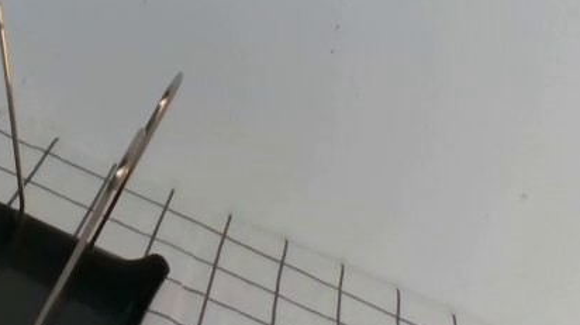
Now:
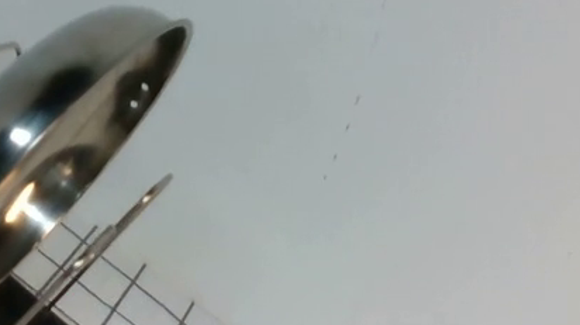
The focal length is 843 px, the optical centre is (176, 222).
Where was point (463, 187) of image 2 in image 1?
[474, 21]
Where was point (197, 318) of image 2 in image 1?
[238, 229]
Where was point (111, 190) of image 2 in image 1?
[121, 124]
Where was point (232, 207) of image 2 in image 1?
[245, 108]
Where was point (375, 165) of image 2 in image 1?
[378, 23]
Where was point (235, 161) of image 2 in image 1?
[236, 59]
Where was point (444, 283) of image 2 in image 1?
[477, 127]
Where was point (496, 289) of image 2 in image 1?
[532, 118]
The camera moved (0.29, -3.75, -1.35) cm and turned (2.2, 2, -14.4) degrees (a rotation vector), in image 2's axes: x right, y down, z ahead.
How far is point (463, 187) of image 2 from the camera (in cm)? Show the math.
Match in image 1: (474, 21)
Lens distortion: small
With the camera's turn undone = (474, 21) rotated by (-2.2, -2, 14.4) degrees = (475, 132)
Shift in y = 132 − 187 = -55 px
Pixels from centre = 132 − 222 = -90 px
Depth = (focal length × move down − pixels from centre × move ahead) ÷ shift = (843 × (-3.75) − (-90) × (-1.35)) ÷ (-55) = (-3161.25 − 121.5) ÷ (-55) = -3282.75 ÷ (-55) = 59.7 cm
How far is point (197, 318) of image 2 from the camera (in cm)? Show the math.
Match in image 1: (238, 229)
Lens distortion: small
With the camera's turn undone = (238, 229) rotated by (-2.2, -2, 14.4) degrees = (201, 273)
Shift in y = 273 − 318 = -45 px
Pixels from centre = 273 − 222 = 51 px
Depth = (focal length × move down − pixels from centre × move ahead) ÷ shift = (843 × (-3.75) − 51 × (-1.35)) ÷ (-45) = (-3161.25 − (-68.85)) ÷ (-45) = -3092.4 ÷ (-45) = 68.7 cm
